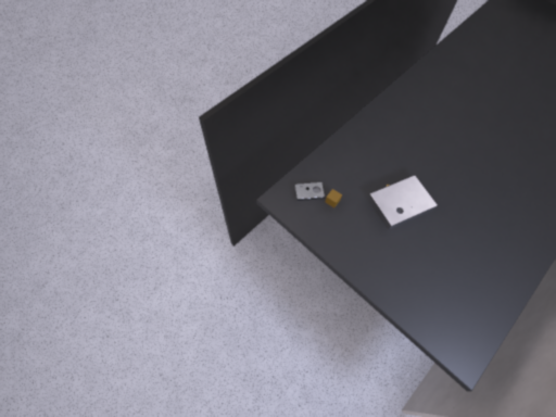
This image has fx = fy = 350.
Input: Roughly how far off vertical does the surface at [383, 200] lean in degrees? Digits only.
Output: 89
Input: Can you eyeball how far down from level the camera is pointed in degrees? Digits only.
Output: 62
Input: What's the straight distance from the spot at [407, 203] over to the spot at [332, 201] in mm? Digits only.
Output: 223
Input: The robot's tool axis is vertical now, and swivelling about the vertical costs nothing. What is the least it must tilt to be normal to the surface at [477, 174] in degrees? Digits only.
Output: 0
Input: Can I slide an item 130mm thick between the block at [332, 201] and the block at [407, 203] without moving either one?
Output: no
